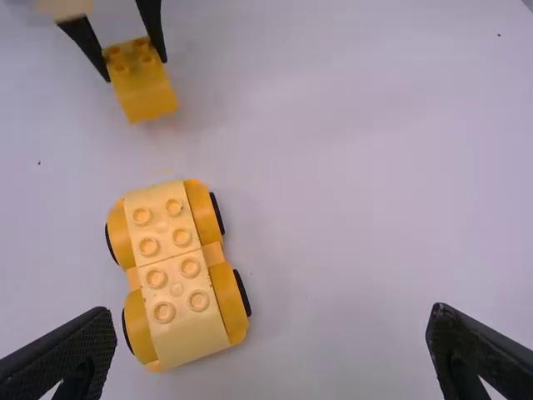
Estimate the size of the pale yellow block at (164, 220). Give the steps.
Physical span ≈ 3.1 cm
Edges: (129, 230), (192, 213)
Span in pixels = √((192 - 129)² + (230 - 213)²) = 65 px
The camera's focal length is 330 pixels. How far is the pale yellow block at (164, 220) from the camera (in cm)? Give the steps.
Distance from the camera = focal length · physical span / span in pixels = 330 · 3.1 / 65 = 15.7 cm
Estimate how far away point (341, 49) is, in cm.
26.8
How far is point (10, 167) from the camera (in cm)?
20.8
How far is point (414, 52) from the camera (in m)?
0.28
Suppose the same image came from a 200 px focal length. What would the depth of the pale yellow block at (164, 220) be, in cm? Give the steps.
Distance from the camera = focal length · physical span / span in pixels = 200 · 3.1 / 65 = 9.5 cm
